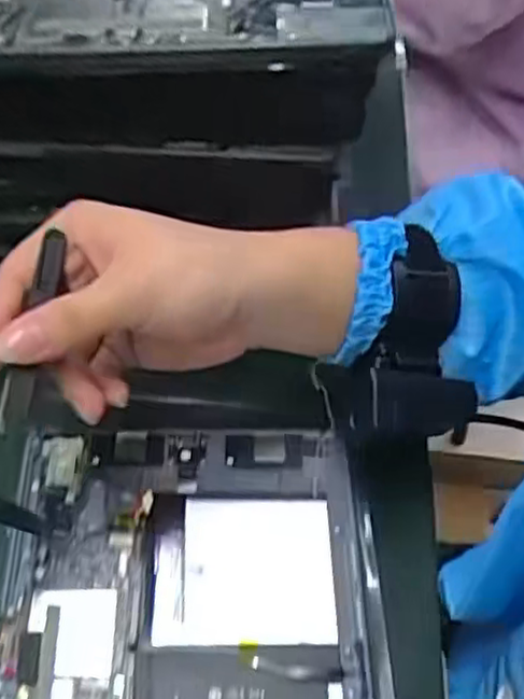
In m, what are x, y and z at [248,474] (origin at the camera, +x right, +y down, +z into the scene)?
(-0.007, 0.064, 0.384)

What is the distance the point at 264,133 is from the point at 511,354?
0.164m

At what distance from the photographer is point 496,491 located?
0.739m

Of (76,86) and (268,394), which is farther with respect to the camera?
(268,394)

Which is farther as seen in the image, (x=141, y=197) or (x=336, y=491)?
(x=141, y=197)

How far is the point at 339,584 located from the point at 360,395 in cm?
9.3

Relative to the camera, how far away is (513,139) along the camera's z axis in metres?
0.883

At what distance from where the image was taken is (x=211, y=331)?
0.336m

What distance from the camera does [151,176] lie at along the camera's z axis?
41.6 centimetres

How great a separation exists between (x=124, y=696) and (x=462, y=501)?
521 millimetres

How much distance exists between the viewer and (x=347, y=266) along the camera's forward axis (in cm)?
35.4

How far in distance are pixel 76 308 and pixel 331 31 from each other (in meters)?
0.165

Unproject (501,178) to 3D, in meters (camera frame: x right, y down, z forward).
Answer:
(0.115, -0.079, 0.388)

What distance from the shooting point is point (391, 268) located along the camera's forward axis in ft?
1.190

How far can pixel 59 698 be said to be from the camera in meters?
0.305

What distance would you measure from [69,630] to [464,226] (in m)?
0.260

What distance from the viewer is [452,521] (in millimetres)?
771

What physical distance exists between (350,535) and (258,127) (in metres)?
0.203

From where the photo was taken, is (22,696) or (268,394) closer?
(22,696)

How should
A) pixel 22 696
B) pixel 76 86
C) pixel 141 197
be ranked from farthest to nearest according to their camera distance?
1. pixel 141 197
2. pixel 76 86
3. pixel 22 696

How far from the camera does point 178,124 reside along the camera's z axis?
38.2cm

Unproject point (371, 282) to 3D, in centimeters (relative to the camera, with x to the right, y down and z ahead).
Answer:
(4.9, -2.8, 35.5)

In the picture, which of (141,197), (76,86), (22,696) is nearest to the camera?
(22,696)
